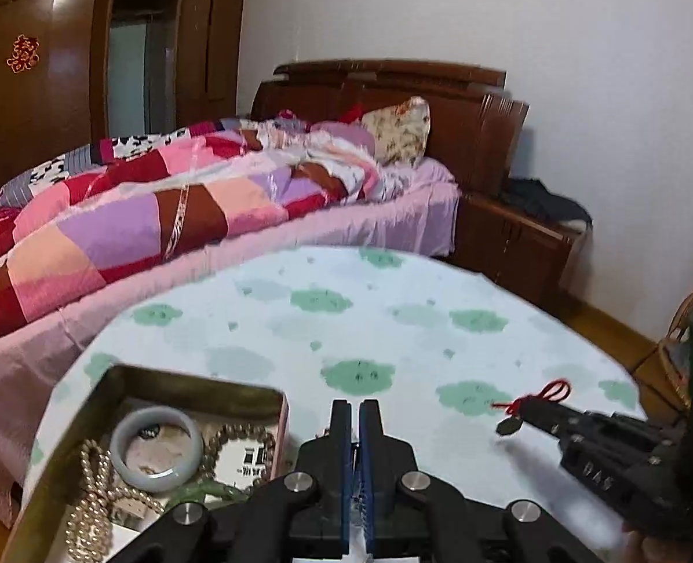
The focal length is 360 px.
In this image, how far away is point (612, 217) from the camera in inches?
51.20

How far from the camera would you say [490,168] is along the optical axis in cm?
146.6

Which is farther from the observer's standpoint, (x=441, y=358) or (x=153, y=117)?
(x=153, y=117)

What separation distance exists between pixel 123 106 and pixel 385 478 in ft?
13.60

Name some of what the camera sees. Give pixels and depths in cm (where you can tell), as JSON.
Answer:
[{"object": "wicker chair", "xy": [674, 355]}, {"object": "pink tin box", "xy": [75, 475], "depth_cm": 16.8}, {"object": "wardrobe", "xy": [46, 81]}, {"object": "patchwork quilt", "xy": [144, 208], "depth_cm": 75.7}, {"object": "pale jade bangle", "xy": [155, 446]}, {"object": "dark pendant", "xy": [508, 427], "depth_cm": 23.4}]

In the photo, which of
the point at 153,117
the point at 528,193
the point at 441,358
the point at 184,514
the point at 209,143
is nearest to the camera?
the point at 184,514

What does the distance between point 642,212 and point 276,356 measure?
5.570 feet

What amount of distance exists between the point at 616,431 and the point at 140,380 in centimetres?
35.3

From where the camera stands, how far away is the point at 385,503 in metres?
0.07

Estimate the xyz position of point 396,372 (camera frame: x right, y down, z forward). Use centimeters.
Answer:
(4.7, 8.4, 32.2)

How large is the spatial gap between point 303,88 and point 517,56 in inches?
56.52

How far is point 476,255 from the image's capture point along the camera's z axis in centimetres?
150.6

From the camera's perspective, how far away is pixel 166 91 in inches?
99.70

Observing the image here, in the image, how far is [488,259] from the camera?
146.8 cm

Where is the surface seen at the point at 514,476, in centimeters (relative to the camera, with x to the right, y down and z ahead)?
(13.2, 14.8, 22.3)

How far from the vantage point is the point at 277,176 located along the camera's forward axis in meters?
1.10

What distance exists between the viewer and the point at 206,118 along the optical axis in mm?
2965

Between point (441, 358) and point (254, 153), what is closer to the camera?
point (441, 358)
